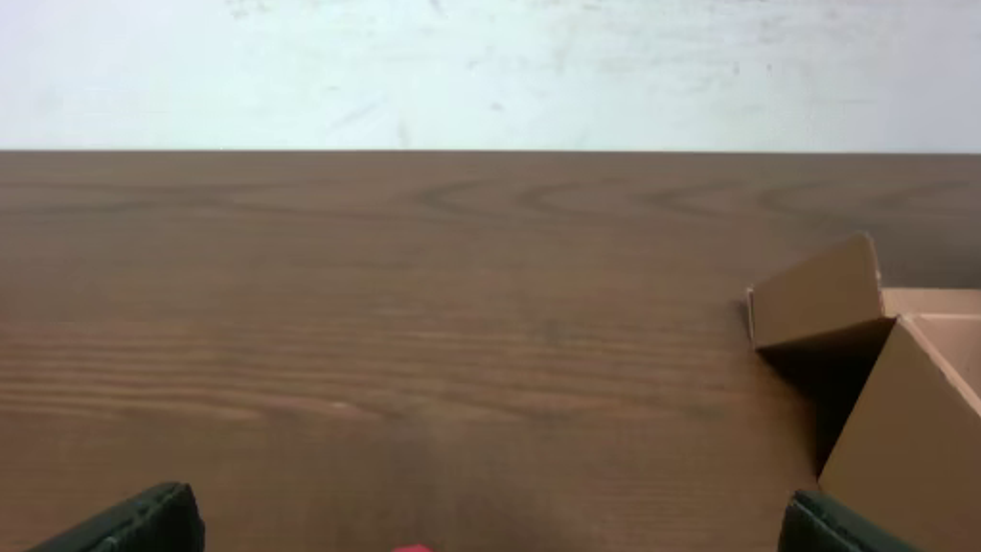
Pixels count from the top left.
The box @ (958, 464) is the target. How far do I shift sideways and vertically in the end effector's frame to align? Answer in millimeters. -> 158 mm right / 67 mm down.
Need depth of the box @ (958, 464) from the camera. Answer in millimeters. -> 205 mm.
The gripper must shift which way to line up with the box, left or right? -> Right.
